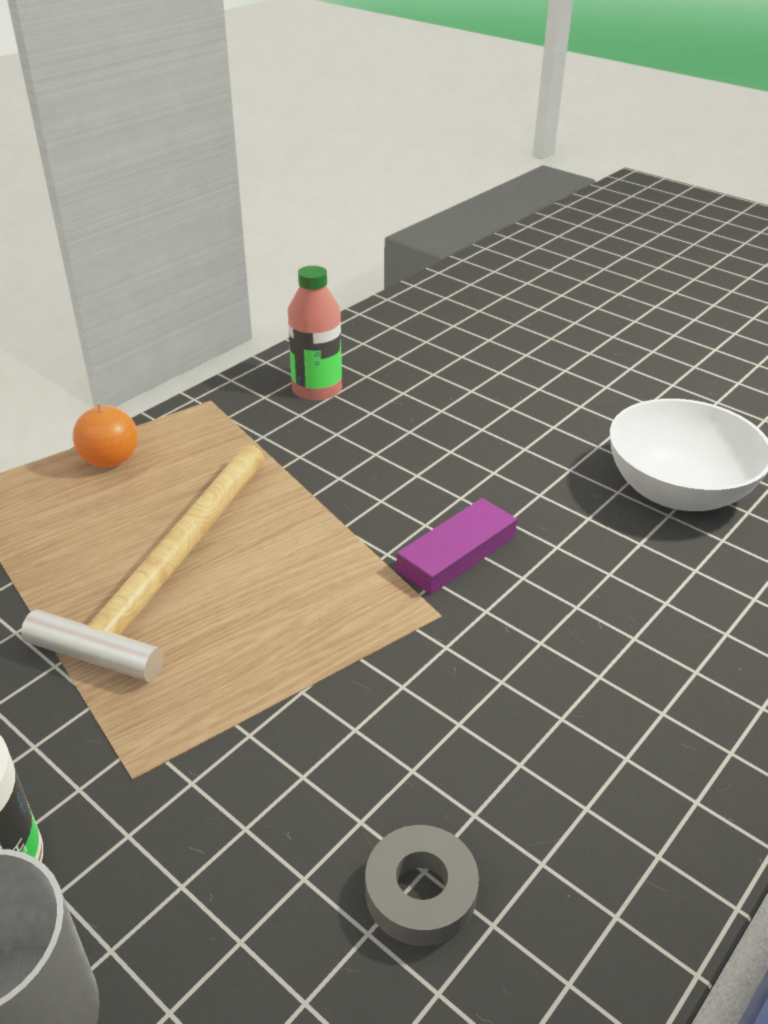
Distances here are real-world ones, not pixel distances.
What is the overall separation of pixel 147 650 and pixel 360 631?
0.167m

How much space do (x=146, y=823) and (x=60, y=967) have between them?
15.9 cm

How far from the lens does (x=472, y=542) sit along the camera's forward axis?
819 millimetres

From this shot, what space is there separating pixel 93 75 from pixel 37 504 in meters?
1.403

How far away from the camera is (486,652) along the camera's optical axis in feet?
2.457

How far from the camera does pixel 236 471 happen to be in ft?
2.917

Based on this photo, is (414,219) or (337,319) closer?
(337,319)

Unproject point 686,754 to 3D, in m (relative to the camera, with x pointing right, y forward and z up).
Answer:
(0.215, 0.675, -0.172)

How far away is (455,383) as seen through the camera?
1.065 meters

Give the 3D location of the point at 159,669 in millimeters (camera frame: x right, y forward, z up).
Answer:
(-172, 727, -121)

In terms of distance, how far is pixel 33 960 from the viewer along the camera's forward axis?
21.73 inches

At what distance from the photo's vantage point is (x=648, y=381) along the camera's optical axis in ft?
3.519

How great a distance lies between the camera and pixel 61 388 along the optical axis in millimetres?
2421

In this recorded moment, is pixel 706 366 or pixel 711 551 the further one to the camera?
pixel 706 366

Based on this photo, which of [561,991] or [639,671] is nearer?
[561,991]

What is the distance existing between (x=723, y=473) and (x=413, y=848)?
0.515 m

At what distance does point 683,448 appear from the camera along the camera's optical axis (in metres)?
0.948
